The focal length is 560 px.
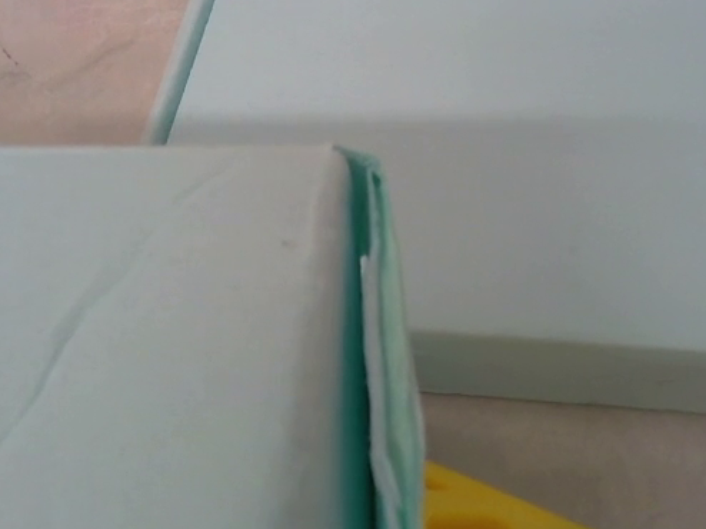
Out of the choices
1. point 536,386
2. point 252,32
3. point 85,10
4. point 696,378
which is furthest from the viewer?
point 85,10

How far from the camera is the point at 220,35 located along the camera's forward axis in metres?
0.15

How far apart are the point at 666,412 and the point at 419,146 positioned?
80 mm

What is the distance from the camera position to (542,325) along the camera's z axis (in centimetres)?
9.6

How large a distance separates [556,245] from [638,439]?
0.175 feet

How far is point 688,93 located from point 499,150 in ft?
0.12

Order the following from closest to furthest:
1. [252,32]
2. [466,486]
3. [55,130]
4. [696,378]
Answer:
1. [466,486]
2. [696,378]
3. [252,32]
4. [55,130]

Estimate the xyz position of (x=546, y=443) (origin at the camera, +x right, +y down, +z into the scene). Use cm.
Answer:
(4.4, 4.1, 12.6)

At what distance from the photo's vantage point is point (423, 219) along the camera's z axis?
0.11 metres

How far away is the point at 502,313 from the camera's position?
0.325 ft

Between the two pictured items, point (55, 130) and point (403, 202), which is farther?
point (55, 130)

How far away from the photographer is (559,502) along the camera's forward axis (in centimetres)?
12.0

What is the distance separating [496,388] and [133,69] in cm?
18.7

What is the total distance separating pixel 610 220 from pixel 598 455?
0.06 metres

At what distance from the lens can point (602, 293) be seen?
3.74 inches

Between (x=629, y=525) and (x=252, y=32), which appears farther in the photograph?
(x=252, y=32)

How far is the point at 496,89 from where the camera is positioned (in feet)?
0.39

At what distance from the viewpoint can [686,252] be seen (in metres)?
0.09

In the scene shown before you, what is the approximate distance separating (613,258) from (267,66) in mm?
93

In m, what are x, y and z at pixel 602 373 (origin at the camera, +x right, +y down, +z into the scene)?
(0.047, 0.021, 0.105)

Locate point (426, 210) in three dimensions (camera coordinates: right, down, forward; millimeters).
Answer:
(15, -11, 111)

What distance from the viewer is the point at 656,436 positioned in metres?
0.12

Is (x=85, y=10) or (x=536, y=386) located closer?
(x=536, y=386)
